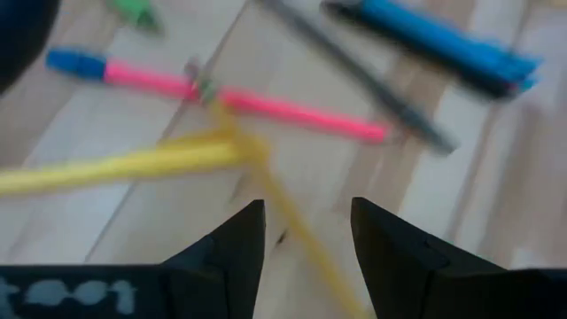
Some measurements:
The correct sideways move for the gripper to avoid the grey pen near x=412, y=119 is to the left.
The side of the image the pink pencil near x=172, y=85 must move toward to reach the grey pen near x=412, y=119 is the right.
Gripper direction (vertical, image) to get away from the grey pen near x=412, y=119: down.
